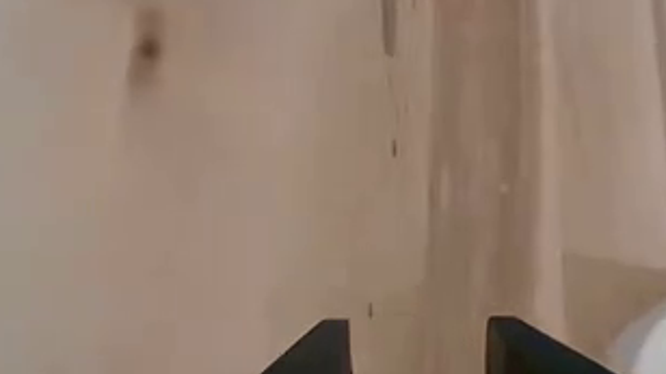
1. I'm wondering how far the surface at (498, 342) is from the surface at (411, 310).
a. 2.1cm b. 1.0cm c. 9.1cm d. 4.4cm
c
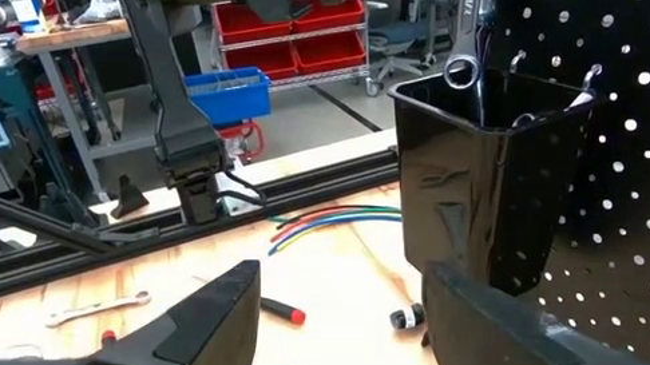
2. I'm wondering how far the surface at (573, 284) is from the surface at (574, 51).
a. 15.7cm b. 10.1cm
a
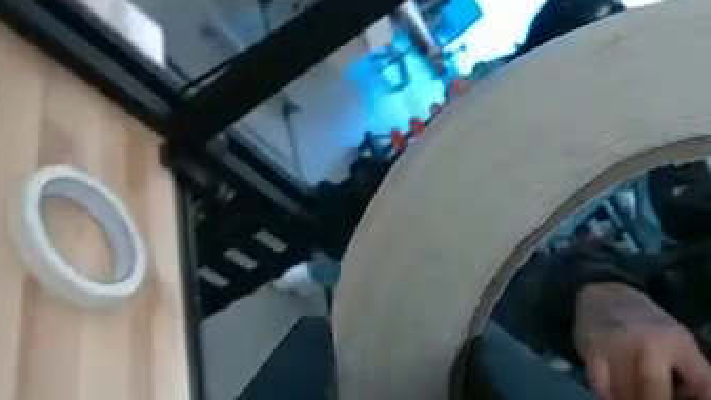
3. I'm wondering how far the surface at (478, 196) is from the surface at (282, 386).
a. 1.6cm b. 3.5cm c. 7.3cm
b
